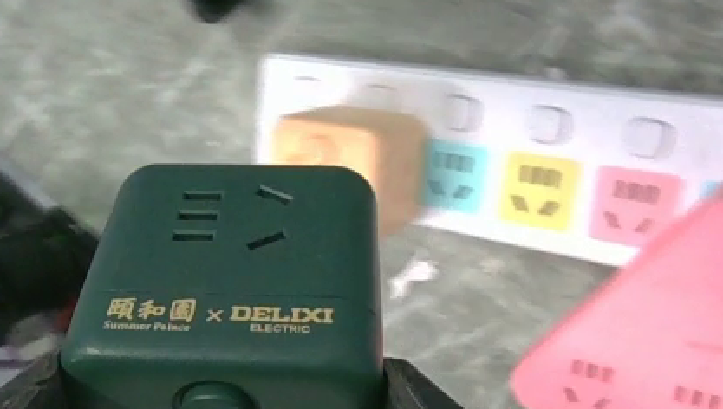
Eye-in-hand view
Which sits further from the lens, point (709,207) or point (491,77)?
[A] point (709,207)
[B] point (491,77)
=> [B]
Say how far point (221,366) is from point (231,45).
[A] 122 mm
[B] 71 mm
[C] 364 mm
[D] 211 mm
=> [C]
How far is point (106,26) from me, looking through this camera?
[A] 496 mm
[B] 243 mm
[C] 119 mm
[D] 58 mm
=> [A]
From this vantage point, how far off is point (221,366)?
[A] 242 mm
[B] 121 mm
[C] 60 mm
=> [B]
